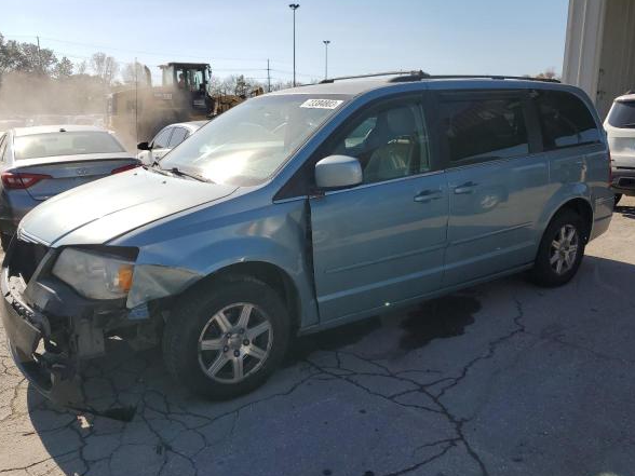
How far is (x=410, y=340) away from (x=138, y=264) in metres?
2.11

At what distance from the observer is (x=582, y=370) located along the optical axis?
349 centimetres

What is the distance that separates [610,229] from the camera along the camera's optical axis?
7346 millimetres

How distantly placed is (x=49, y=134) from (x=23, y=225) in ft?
13.2

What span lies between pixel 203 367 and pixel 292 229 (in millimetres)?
942

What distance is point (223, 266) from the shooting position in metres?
2.97

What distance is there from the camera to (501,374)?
3.47m

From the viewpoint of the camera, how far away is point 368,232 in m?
3.48

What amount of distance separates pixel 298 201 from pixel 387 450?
57.6 inches

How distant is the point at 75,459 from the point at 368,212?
2138mm

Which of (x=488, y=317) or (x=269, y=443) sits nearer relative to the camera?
(x=269, y=443)

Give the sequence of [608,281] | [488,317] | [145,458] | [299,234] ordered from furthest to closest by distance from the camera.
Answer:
[608,281]
[488,317]
[299,234]
[145,458]

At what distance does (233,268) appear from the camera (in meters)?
3.10

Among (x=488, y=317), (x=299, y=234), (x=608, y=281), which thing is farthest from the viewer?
(x=608, y=281)

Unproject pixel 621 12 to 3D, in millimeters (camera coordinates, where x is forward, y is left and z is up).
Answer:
(12818, -7296, 5418)

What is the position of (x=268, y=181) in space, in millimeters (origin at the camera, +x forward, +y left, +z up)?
(3191, 292, 334)

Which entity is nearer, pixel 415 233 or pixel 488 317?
pixel 415 233

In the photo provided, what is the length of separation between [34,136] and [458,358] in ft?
19.9

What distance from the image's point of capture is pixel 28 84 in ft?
178

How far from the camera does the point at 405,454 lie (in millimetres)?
2699

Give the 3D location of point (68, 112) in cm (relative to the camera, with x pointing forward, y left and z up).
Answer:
(4617, 2141, 1078)

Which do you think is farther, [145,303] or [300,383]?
[300,383]

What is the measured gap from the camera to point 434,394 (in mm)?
3246
